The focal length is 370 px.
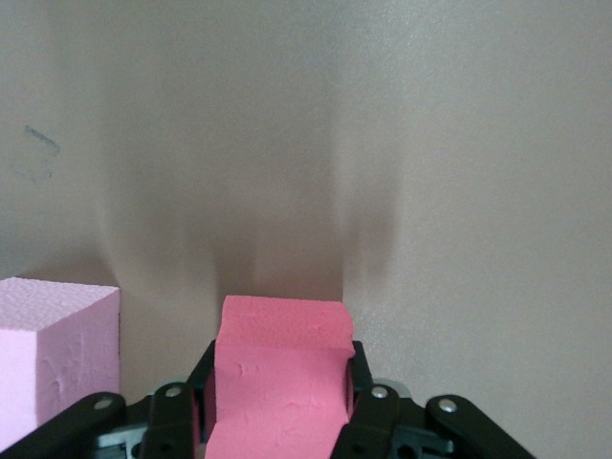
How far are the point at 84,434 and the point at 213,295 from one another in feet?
0.327

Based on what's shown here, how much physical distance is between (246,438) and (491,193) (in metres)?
0.154

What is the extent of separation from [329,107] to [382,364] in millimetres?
134

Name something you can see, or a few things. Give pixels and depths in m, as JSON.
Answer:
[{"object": "red block", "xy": [278, 383], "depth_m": 0.134}]

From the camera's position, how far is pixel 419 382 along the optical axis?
19.5 centimetres

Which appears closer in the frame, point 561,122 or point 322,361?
point 322,361

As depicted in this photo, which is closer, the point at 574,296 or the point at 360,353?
the point at 360,353

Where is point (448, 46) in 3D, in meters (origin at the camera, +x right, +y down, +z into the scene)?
(0.065, -0.087, 0.172)

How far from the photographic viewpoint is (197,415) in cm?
11.2

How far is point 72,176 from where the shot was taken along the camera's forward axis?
187 millimetres

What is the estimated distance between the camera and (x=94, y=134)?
0.604 ft

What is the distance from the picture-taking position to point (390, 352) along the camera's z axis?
19.3 centimetres

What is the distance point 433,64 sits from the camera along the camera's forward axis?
0.568 ft

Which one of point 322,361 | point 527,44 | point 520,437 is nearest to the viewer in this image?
point 322,361

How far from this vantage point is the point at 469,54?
17.2cm

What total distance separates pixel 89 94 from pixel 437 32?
0.559 feet

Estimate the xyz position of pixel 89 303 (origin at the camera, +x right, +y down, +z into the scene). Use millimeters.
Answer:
(-102, 33, 171)

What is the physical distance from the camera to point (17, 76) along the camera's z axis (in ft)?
0.596
